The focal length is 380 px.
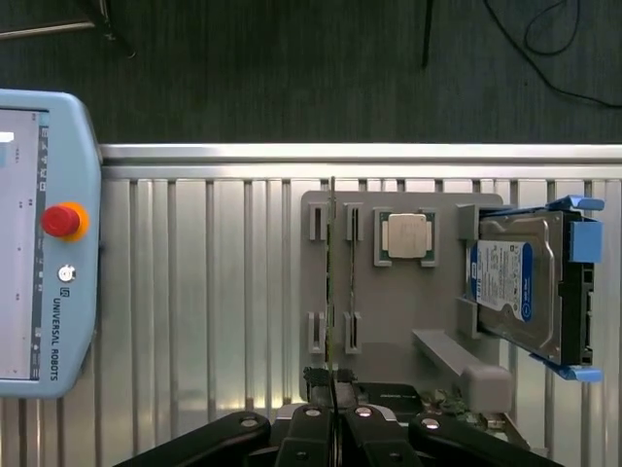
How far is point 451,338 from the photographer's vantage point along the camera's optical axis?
393 millimetres

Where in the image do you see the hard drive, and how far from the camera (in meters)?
(514, 282), 0.298 meters

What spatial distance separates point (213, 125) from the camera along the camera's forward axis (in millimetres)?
1223

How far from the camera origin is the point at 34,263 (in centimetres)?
36.6

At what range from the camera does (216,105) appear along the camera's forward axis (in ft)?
4.02

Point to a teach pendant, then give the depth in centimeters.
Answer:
[45,234], 36.4 centimeters

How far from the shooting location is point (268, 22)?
1238mm

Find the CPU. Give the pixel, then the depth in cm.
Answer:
(406,236), 37.8 cm

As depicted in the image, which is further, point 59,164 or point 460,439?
point 59,164

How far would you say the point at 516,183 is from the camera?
0.40 m

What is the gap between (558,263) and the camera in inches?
9.76

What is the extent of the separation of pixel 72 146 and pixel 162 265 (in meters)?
0.14

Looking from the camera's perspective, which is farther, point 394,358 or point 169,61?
point 169,61

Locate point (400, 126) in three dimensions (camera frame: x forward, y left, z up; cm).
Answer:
(124.4, -29.5, 36.1)

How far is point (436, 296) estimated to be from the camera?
393 mm

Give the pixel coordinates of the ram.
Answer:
[329, 271]

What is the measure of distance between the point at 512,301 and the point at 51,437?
46.8 cm

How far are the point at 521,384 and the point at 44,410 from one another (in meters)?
0.50

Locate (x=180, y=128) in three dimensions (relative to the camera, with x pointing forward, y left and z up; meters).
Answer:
(1.220, 0.416, 0.349)

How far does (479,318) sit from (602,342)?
0.540 feet

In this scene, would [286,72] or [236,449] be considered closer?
[236,449]
